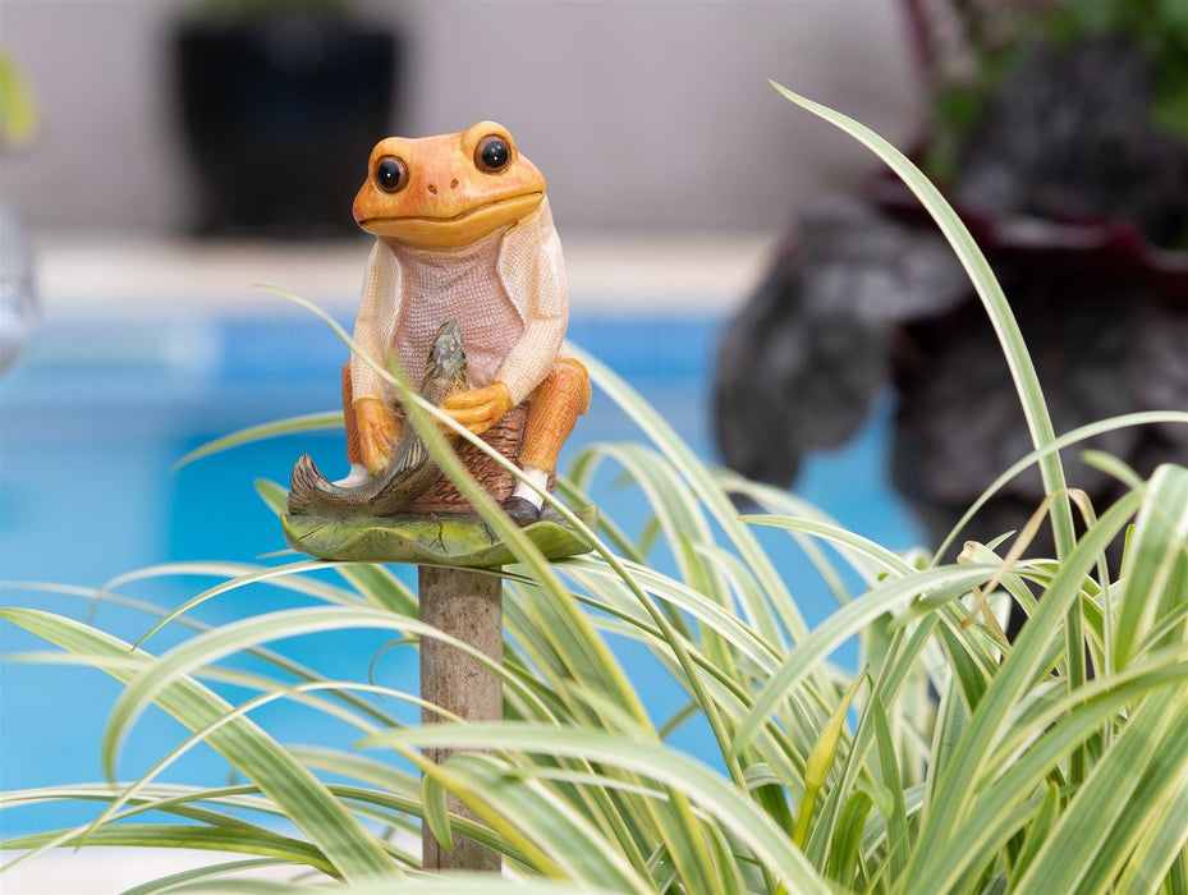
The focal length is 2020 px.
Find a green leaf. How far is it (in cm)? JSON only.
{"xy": [987, 299], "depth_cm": 53.1}
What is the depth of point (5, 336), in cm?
70.3
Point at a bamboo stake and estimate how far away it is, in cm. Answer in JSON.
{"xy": [459, 684], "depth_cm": 51.8}
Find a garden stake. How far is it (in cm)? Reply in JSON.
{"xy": [482, 377], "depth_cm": 51.4}
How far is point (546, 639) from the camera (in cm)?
58.9
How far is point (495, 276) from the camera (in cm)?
51.3
